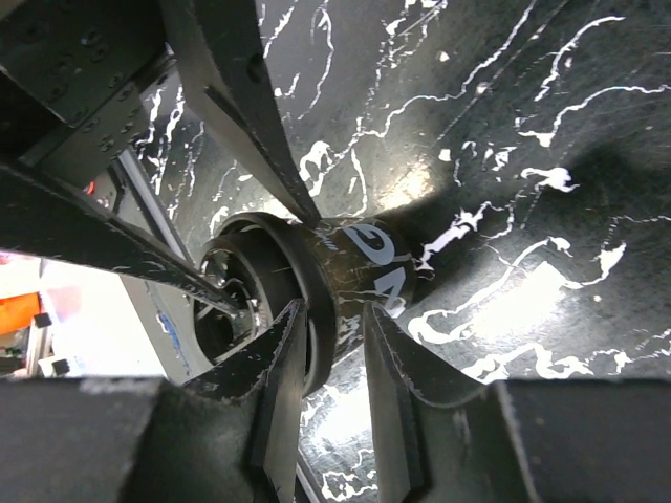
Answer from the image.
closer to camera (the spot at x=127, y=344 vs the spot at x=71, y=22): spot at x=71, y=22
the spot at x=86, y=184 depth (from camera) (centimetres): 16.3
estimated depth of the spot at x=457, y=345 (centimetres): 23.2
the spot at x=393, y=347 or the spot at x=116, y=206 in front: spot at x=393, y=347
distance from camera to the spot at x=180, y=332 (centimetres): 44.4
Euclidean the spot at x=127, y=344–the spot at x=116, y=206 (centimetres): 19.0
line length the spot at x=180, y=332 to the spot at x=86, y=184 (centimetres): 31.1
